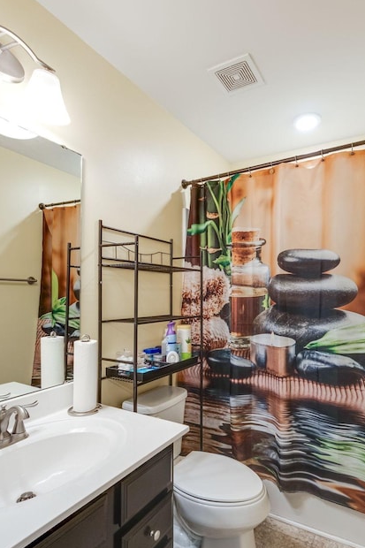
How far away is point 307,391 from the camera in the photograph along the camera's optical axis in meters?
1.57

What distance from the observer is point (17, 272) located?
46.8 inches

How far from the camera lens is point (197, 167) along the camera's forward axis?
2245 mm

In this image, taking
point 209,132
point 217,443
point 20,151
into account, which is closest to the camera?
point 20,151

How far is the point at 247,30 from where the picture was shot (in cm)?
138

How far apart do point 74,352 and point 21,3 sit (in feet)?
4.32

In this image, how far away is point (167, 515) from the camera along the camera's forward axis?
1021mm

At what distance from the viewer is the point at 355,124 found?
199 centimetres

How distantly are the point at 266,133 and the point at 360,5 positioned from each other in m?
0.92

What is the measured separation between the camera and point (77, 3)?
52.6 inches

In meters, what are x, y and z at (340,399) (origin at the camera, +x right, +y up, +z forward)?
(0.81, -0.64, 1.49)

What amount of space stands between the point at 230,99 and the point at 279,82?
0.94ft

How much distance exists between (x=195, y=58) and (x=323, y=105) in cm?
80

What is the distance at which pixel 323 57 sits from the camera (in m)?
1.48

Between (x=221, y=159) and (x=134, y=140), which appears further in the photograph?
(x=221, y=159)

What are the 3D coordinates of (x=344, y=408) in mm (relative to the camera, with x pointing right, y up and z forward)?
(828, -690, 1473)

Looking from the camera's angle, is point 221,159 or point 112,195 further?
point 221,159

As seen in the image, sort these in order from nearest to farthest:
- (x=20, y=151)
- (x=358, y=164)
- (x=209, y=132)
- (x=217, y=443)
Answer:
(x=20, y=151) → (x=358, y=164) → (x=217, y=443) → (x=209, y=132)

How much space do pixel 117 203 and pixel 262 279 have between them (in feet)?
2.90

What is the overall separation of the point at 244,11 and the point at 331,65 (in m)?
0.53

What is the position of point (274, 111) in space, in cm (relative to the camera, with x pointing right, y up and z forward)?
(56, 96, 189)

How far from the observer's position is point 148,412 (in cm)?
147

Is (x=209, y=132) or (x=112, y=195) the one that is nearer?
(x=112, y=195)
